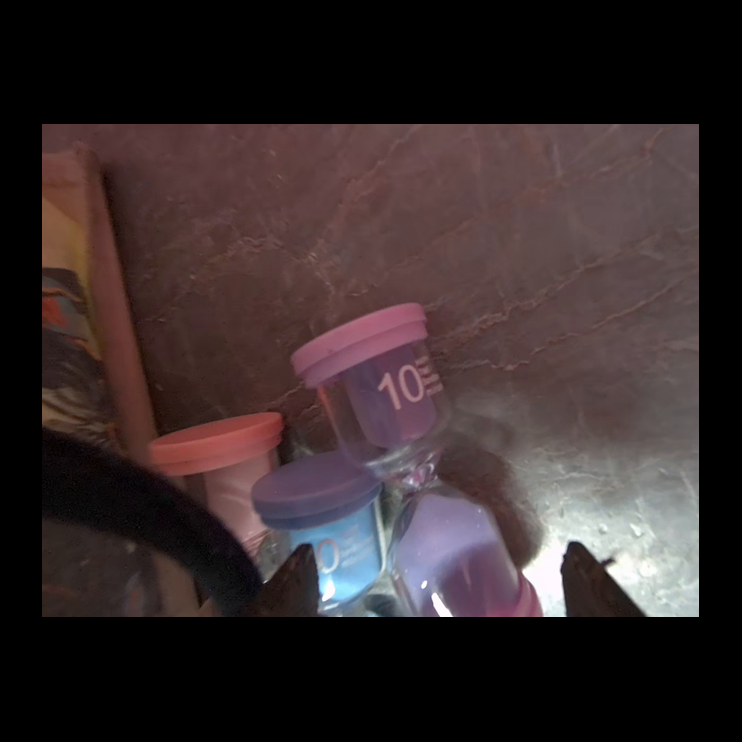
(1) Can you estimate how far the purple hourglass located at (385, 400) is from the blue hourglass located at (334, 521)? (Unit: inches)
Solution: ~1.6 inches
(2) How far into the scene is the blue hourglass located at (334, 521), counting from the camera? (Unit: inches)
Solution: ~4.8 inches
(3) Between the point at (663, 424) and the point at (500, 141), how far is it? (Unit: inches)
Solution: ~4.0 inches
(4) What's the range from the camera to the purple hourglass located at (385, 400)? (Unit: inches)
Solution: ~4.3 inches
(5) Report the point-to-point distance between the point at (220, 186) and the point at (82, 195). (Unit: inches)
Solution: ~2.8 inches
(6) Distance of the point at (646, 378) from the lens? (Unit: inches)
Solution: ~4.1 inches
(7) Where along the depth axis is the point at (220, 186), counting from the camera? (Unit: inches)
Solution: ~6.7 inches
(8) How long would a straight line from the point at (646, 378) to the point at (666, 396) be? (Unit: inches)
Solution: ~0.3 inches
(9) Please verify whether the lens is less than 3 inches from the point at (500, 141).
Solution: No
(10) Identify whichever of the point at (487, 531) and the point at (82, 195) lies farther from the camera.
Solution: The point at (82, 195)
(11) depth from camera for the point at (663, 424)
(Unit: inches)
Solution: ~4.1 inches
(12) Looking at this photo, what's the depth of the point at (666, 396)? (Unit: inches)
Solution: ~4.1 inches
